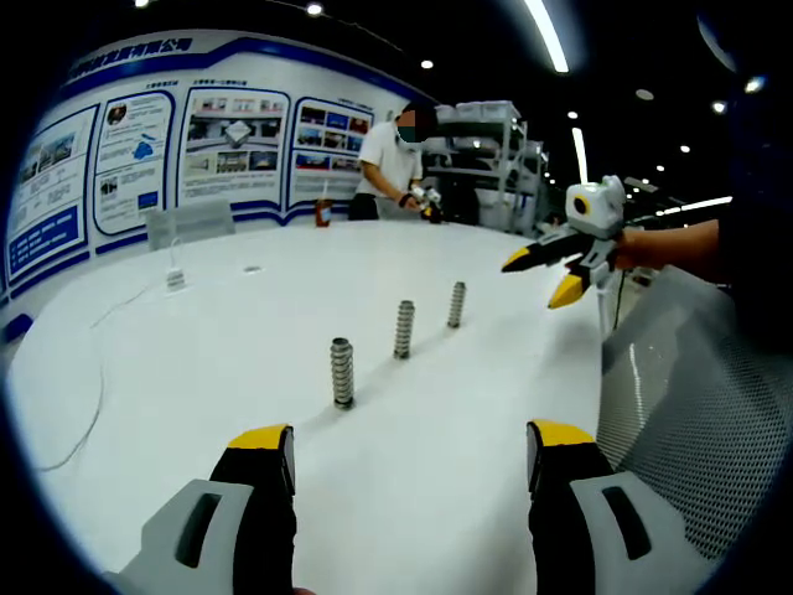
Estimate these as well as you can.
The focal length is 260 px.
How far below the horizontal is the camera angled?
Approx. 22 degrees

